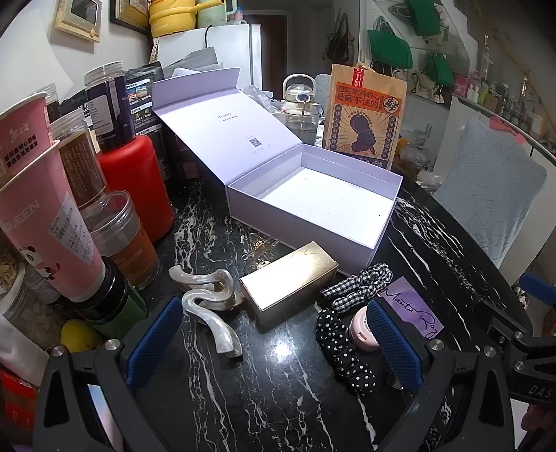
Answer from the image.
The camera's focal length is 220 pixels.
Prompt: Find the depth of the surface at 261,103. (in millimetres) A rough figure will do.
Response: 524

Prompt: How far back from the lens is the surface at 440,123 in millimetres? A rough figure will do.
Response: 1561

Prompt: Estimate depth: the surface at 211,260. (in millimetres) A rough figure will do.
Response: 286

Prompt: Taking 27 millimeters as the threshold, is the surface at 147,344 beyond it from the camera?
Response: yes

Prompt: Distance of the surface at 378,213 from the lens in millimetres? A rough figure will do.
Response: 359

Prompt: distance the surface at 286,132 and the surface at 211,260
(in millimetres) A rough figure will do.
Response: 305

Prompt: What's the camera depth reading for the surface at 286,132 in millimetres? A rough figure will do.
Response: 439

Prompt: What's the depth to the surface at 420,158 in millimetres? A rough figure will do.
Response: 1612

